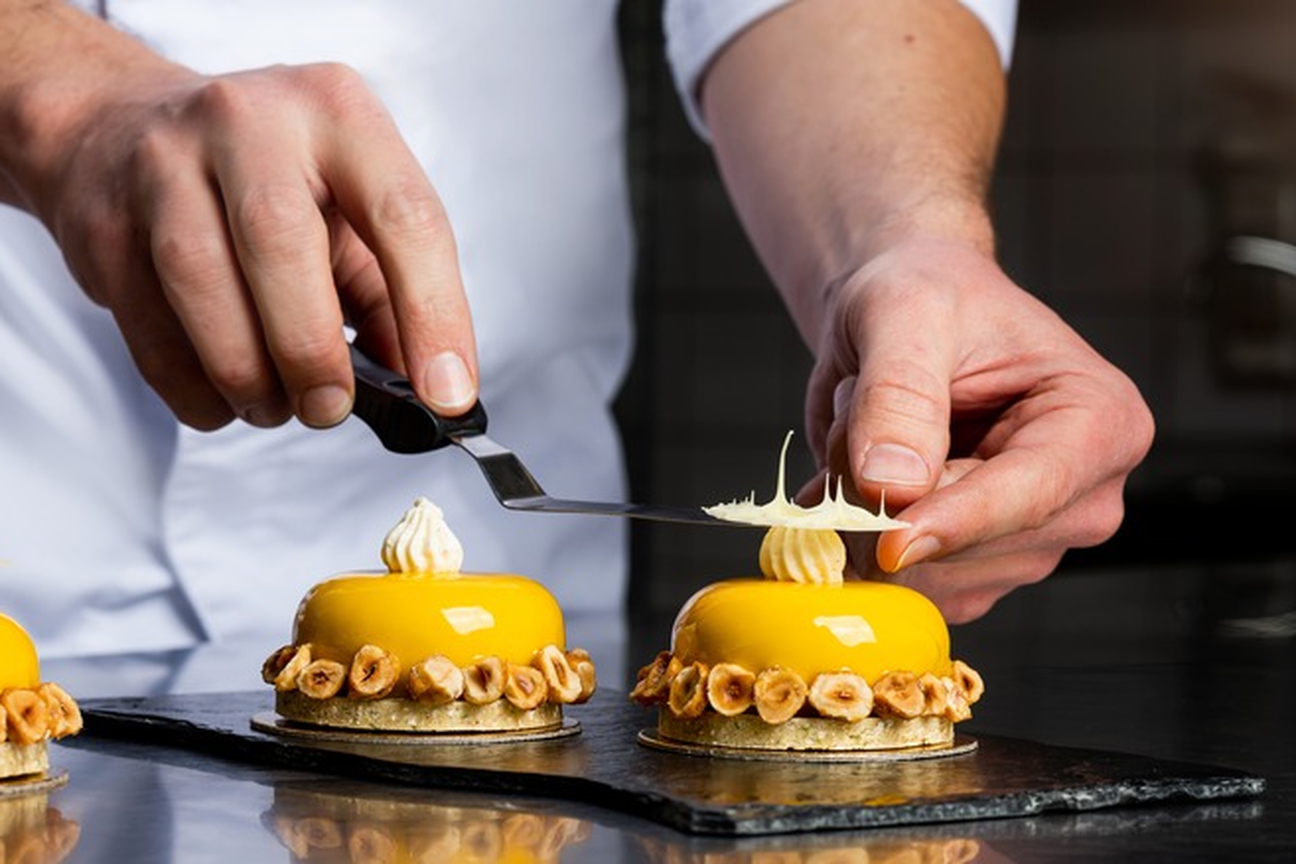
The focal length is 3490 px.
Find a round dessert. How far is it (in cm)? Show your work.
Position in the image: (809, 661)
Edge pixels: (648, 665), (979, 677)
Span in the image = sqrt((979 - 648)**2 + (677 - 665)**2) = 331 px
True span ~ 8.4 cm
Distance from the camera = focal length * true span / span in the image = 3490 * 8.4 / 331 = 88.6 cm
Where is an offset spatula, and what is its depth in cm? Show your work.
Position in the image: (472, 436)
Edge pixels: (354, 393), (732, 523)
Span in the image = sqrt((732 - 354)**2 + (523 - 393)**2) = 400 px
True span ~ 10.7 cm
Distance from the camera = focal length * true span / span in the image = 3490 * 10.7 / 400 = 93.4 cm
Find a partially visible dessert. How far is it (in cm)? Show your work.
Position in the image: (429, 646)
Edge pixels: (279, 649), (586, 653)
Span in the image = sqrt((586 - 279)**2 + (653 - 649)**2) = 307 px
True span ~ 8.0 cm
Distance from the camera = focal length * true span / span in the image = 3490 * 8.0 / 307 = 90.9 cm
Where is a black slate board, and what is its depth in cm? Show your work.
Position in the image: (693, 780)
Edge pixels: (91, 730), (1255, 790)
Span in the image = sqrt((1255 - 91)**2 + (790 - 730)**2) = 1166 px
True span ~ 27.2 cm
Distance from the camera = focal length * true span / span in the image = 3490 * 27.2 / 1166 = 81.4 cm
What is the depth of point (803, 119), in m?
1.175
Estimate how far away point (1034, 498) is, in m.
0.948
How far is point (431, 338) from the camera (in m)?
0.906
